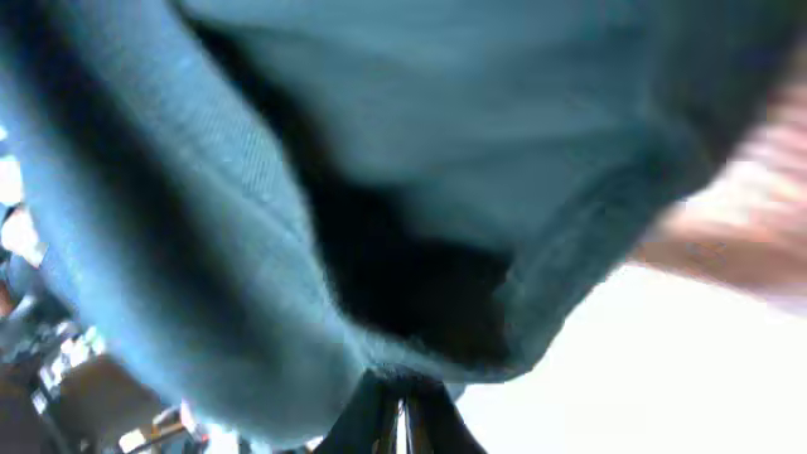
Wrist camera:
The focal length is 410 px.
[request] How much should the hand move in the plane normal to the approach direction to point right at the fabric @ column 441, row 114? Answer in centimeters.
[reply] right by 0.9 cm / up by 5.6 cm
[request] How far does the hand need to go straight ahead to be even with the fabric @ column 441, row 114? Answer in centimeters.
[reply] roughly 2.1 cm
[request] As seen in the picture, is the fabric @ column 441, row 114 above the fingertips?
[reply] yes
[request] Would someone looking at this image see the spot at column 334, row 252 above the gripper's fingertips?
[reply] yes
